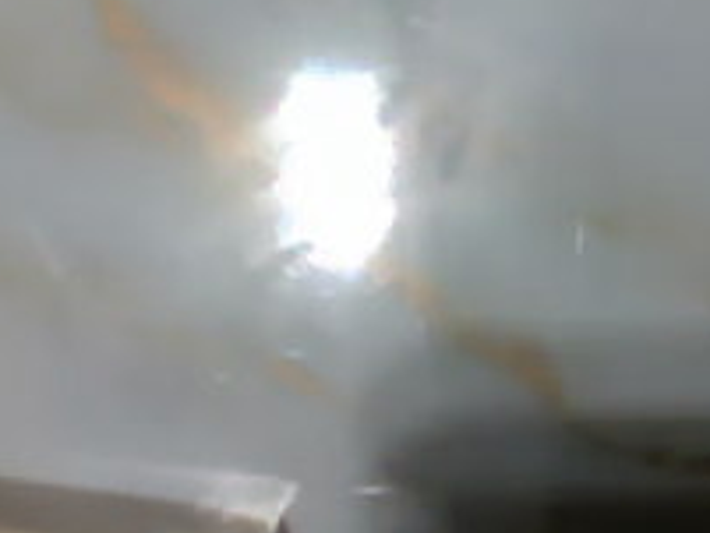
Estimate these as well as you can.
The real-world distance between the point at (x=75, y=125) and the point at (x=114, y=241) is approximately 2 cm.
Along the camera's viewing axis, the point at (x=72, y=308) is 25 cm out.
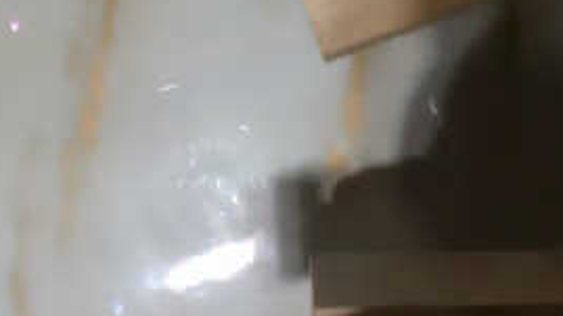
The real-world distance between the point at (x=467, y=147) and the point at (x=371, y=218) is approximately 4 cm.
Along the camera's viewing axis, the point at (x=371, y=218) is 32 cm out.
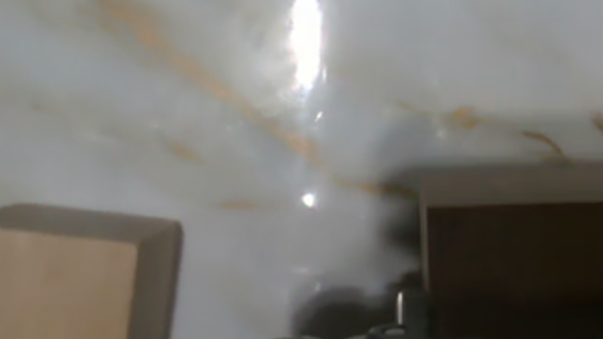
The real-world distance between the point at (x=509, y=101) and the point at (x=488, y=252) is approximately 10 cm.
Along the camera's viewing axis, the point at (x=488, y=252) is 18 cm out.
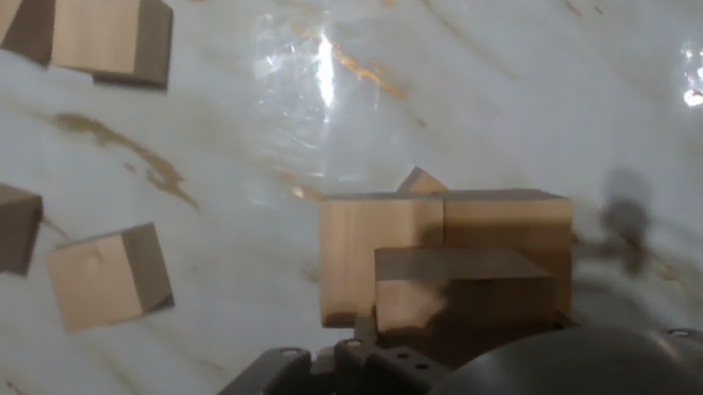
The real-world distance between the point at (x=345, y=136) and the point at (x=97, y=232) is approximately 18 cm.
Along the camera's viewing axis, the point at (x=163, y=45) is 36 cm out.
